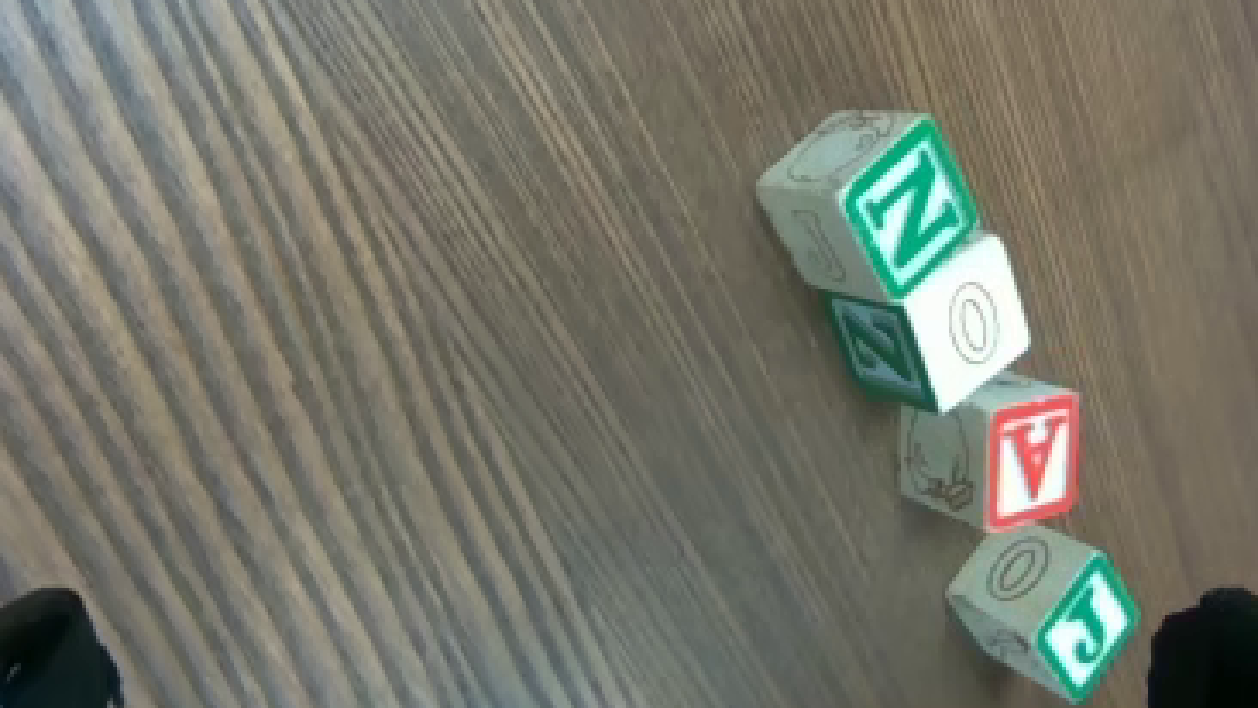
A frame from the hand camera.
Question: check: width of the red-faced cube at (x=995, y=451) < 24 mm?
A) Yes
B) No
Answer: B) No

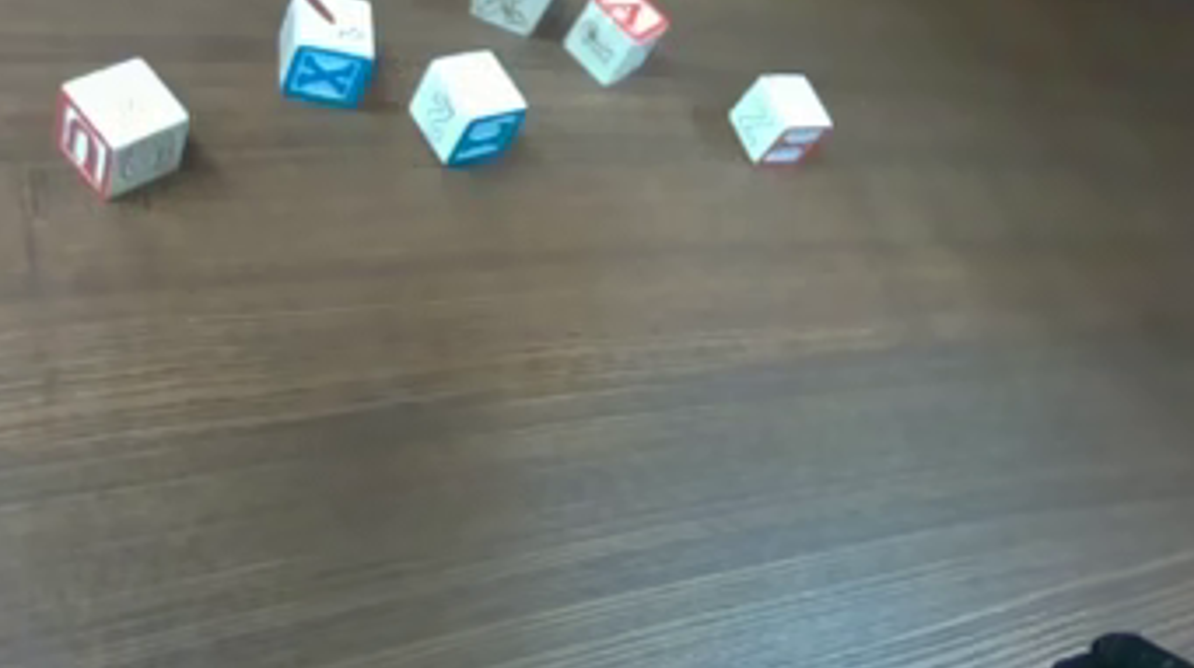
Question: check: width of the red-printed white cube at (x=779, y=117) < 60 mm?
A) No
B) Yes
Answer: B) Yes

